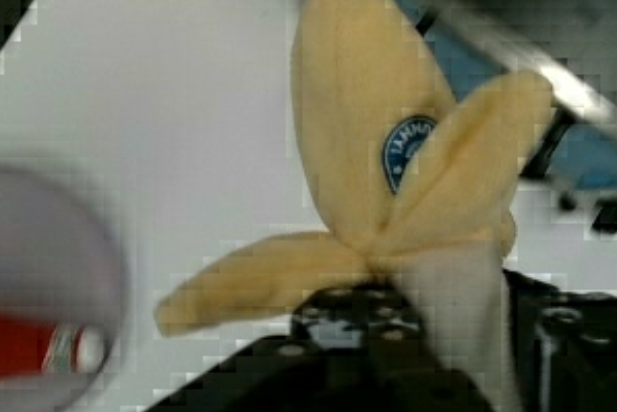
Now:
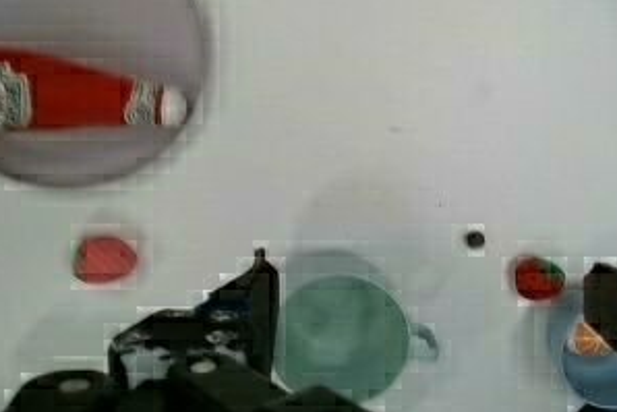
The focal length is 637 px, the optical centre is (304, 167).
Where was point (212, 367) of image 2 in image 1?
on the gripper
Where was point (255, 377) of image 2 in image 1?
on the gripper
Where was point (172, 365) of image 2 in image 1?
on the gripper
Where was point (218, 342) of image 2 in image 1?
on the gripper
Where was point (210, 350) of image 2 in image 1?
on the gripper
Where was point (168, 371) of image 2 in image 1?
on the gripper
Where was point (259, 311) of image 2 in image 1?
on the gripper
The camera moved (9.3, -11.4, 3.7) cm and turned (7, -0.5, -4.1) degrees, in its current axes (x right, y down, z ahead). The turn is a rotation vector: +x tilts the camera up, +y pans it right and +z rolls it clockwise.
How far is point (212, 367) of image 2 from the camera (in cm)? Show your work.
Match in image 1: it moves with the camera, so can't triangulate
Estimated depth ≈ 10.1 cm
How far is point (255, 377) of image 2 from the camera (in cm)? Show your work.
Match in image 1: it moves with the camera, so can't triangulate
Estimated depth ≈ 10.0 cm
